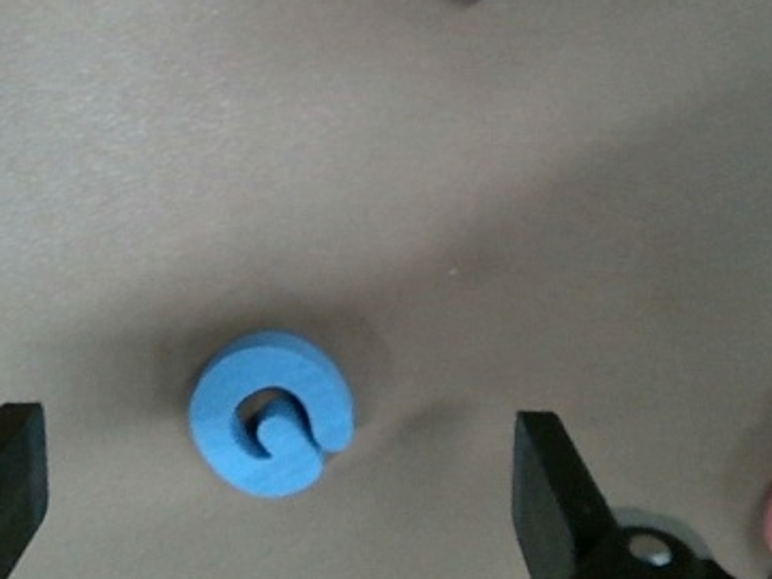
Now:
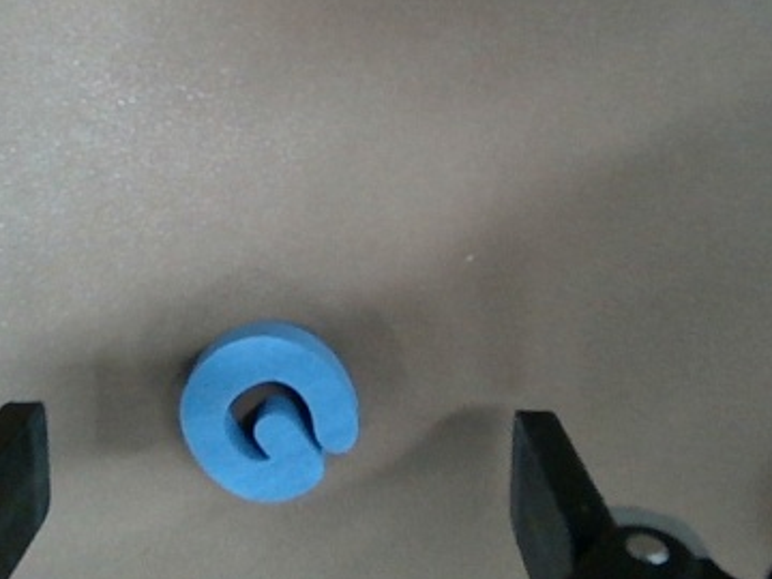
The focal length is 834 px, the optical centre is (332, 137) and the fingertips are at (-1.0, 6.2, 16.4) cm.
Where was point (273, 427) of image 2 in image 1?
[275, 429]
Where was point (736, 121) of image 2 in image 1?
[696, 142]
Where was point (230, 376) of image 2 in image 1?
[235, 383]
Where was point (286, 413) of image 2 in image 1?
[286, 416]
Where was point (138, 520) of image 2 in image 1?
[151, 512]
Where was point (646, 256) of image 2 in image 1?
[615, 267]
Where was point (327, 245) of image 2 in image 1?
[321, 261]
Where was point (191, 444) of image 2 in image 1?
[201, 445]
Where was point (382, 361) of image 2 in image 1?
[374, 364]
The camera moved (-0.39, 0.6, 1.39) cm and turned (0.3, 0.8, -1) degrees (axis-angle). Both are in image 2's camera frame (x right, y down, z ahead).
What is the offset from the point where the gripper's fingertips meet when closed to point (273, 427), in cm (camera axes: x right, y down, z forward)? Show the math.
Match in image 1: (275, 429)
Lens distortion: small
Without the rotation = (275, 429) rotated by (-0.3, -0.8, 1) degrees = (258, 433)
Parallax in x = 258 - 273 = -15 px
Pixels from centre = 258 - 332 = -74 px
Depth = (focal length * move right - pixels from centre * move ahead) / parallax = (834 * (-0.39) - (-74) * 1.39) / (-15) = (-325.26 - (-102.86)) / (-15) = -222.4 / (-15) = 14.8 cm
Right of the camera = (x - centre x) * depth / focal length = (273 - 332) * 14.8 / 834 = -1.0 cm
Down from the camera = (y - centre y) * depth / focal length = (427 - 137) * 14.8 / 834 = 5.1 cm
From the fingertips = (right, down, depth) - fingertips = (-1.0, 5.1, 14.8) - (-1.0, 6.2, 16.4) = (0.0, -1.1, -1.6) cm
Between the fingers? maybe
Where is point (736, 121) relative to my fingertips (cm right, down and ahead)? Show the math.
Match in image 1: (696, 142)
Lens distortion: small
Without the rotation = (696, 142) rotated by (-0.3, -0.8, 1) degrees = (682, 153)
Parallax in x = 682 - 736 = -54 px
Pixels from centre = 682 - 332 = 350 px
Depth = (focal length * move right - pixels from centre * move ahead) / parallax = (834 * (-0.39) - 350 * 1.39) / (-54) = (-325.26 - 486.5) / (-54) = -811.76 / (-54) = 15.0 cm
Right of the camera = (x - centre x) * depth / focal length = (736 - 332) * 15.0 / 834 = 7.3 cm
Down from the camera = (y - centre y) * depth / focal length = (121 - 137) * 15.0 / 834 = -0.3 cm
From the fingertips = (right, down, depth) - fingertips = (7.3, -0.3, 15.0) - (-1.0, 6.2, 16.4) = (8.3, -6.5, -1.4) cm
Between the fingers? no
